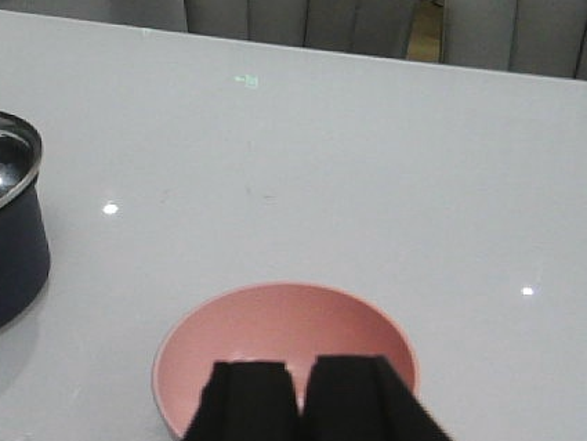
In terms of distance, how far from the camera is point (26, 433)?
38.1 centimetres

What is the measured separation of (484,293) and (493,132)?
0.280 meters

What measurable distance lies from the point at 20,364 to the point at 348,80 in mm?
545

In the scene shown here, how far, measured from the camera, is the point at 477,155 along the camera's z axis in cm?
67.3

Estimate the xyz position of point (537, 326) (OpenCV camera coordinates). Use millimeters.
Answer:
(164, 71, 460)

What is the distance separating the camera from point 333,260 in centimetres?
52.2

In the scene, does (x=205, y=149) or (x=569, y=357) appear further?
(x=205, y=149)

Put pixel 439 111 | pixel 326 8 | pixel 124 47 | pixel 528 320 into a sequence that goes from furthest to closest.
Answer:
pixel 326 8 > pixel 124 47 > pixel 439 111 > pixel 528 320

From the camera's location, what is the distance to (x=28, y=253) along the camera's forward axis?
0.450 metres

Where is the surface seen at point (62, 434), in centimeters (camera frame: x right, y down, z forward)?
(-12.9, 12.0, 38.0)

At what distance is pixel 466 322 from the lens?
0.462 meters

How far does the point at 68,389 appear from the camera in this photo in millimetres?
409

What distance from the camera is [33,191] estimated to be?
1.456 feet

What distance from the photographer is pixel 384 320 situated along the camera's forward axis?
37.9cm

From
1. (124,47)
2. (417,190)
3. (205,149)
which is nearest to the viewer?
(417,190)

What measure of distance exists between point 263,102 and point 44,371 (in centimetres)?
44.2

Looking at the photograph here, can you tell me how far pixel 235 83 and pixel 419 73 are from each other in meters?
0.232

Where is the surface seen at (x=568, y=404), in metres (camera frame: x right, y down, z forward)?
(0.161, 0.107, 0.402)

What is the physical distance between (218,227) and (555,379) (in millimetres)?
279

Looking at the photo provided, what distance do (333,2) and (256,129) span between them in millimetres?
731

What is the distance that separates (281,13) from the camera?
1.406 meters

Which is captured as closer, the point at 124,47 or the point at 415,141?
the point at 415,141

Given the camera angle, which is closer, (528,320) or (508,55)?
(528,320)
